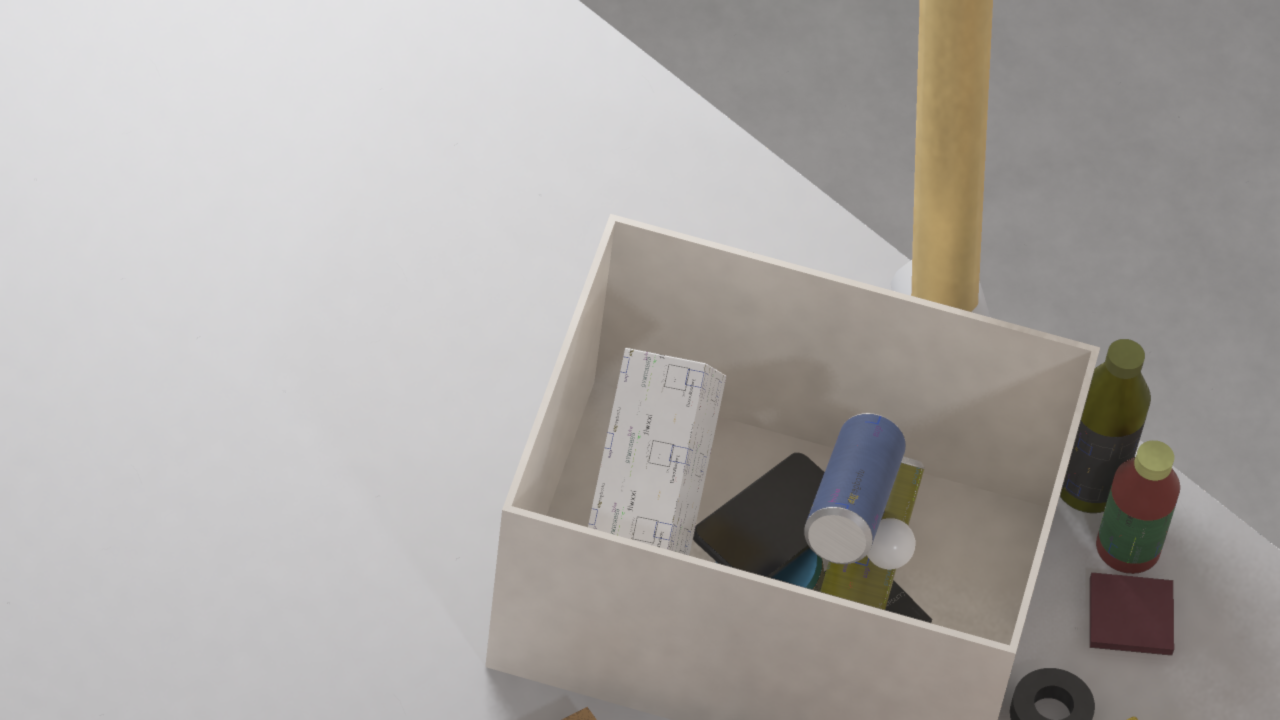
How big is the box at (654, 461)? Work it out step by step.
Actual span ≈ 14.3 cm
Opposite edges: (638, 541), (676, 358)
Span in pixels = sqrt((676 - 638)^2 + (541 - 358)^2) = 187 px
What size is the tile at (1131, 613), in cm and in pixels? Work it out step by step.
Actual span ≈ 6.9 cm
Opposite edges: (1089, 609), (1173, 618)
Span in pixels = sqrt((1173 - 1089)^2 + (618 - 609)^2) = 84 px
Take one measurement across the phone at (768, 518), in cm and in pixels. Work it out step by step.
Actual span ≈ 7.2 cm
Opposite edges: (745, 488), (797, 557)
Span in pixels = sqrt((797 - 745)^2 + (557 - 488)^2) = 86 px
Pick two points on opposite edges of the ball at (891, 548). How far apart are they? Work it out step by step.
Actual span ≈ 3.8 cm
Opposite edges: (884, 568), (902, 522)
Span in pixels = sqrt((902 - 884)^2 + (568 - 522)^2) = 49 px
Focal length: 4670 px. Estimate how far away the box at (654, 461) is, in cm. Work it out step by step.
Distance from the camera = focal length * actual span / span in pixels = 4670 * 14.3 / 187 = 357.1 cm
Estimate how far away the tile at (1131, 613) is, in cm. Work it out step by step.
Distance from the camera = focal length * actual span / span in pixels = 4670 * 6.9 / 84 = 383.6 cm
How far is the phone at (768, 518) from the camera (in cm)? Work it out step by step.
Distance from the camera = focal length * actual span / span in pixels = 4670 * 7.2 / 86 = 391.0 cm
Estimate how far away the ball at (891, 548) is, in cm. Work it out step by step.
Distance from the camera = focal length * actual span / span in pixels = 4670 * 3.8 / 49 = 362.2 cm
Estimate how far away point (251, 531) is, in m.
3.756
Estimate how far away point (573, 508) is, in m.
3.792
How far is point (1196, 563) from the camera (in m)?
3.815
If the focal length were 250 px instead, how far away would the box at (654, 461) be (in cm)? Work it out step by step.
Distance from the camera = focal length * actual span / span in pixels = 250 * 14.3 / 187 = 19.1 cm
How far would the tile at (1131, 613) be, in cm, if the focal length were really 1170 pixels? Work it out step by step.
Distance from the camera = focal length * actual span / span in pixels = 1170 * 6.9 / 84 = 96.1 cm
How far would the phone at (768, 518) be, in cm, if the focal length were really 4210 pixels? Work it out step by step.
Distance from the camera = focal length * actual span / span in pixels = 4210 * 7.2 / 86 = 352.5 cm
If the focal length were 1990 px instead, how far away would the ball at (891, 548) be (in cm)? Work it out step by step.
Distance from the camera = focal length * actual span / span in pixels = 1990 * 3.8 / 49 = 154.3 cm
